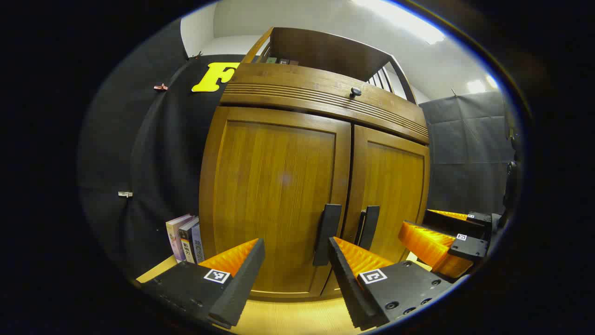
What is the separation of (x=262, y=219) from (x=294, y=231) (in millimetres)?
64

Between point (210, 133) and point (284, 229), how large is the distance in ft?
0.82

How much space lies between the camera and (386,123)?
29.7 centimetres

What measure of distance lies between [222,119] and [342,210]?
30.7 centimetres

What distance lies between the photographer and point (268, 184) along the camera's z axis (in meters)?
0.26

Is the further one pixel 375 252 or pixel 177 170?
pixel 177 170

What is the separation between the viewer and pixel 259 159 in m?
0.26

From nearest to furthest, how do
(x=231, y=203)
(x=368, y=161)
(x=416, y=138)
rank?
(x=231, y=203) → (x=368, y=161) → (x=416, y=138)

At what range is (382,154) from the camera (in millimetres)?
282

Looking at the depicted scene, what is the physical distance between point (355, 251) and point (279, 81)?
35.7 centimetres

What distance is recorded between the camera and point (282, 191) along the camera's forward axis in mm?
262

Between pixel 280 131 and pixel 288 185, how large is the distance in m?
0.12

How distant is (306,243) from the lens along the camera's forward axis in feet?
0.85

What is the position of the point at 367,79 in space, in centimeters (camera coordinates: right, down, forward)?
(43.7, -62.4, 67.2)

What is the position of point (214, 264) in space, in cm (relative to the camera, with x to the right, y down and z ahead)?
(-6.4, 8.5, 8.1)

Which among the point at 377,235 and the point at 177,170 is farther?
the point at 177,170

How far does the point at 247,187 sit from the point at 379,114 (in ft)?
1.14

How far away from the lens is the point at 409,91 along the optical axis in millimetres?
353

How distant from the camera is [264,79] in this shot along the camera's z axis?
26.8 centimetres

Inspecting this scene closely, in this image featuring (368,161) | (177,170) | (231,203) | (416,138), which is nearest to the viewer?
(231,203)

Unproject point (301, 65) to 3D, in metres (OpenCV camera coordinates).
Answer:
(0.031, -0.668, 0.643)

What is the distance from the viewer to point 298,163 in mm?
268

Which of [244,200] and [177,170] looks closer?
[244,200]
